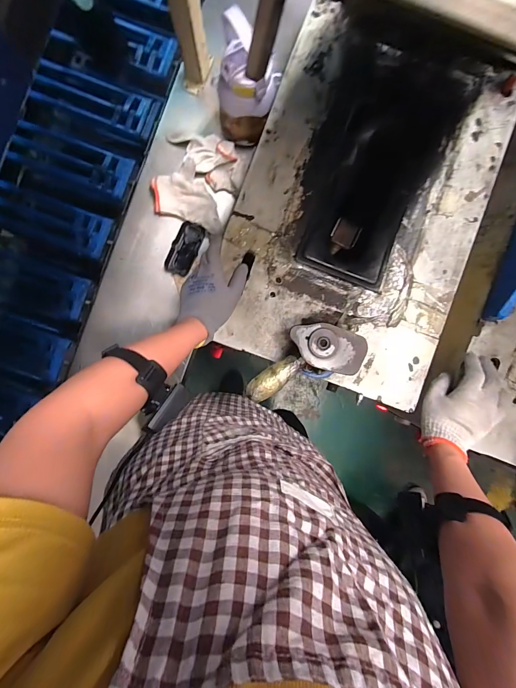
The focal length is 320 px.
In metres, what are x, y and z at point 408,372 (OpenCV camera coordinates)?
(0.253, 0.047, 0.542)

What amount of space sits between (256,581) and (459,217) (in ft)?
1.979

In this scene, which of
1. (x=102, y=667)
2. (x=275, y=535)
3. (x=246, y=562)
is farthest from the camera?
(x=275, y=535)

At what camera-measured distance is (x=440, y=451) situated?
0.484 meters

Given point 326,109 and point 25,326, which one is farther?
point 25,326

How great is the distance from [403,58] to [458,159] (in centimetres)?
19.9

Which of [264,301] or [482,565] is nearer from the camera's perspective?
[482,565]

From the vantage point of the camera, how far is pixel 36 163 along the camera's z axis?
2.807 feet

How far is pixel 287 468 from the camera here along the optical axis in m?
0.373

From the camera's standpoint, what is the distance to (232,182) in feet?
2.157

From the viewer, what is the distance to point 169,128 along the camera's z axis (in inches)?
25.54

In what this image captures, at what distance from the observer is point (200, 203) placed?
637 mm

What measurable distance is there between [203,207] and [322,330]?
0.377m

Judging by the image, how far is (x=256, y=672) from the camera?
5.99 inches

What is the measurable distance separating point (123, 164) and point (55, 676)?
0.796 m

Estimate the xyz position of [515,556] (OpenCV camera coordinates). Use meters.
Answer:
(0.260, 0.213, 0.333)

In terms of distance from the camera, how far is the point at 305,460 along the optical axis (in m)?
0.446

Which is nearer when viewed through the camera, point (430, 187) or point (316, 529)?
point (316, 529)

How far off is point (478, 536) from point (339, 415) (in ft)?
3.506

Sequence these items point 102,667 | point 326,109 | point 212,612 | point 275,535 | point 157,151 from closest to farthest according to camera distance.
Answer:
point 102,667
point 212,612
point 275,535
point 326,109
point 157,151

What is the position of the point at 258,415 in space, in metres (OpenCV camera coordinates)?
(0.000, 0.136, 0.625)

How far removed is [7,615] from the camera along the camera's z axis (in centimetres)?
15.3

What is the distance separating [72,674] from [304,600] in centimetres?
11.7
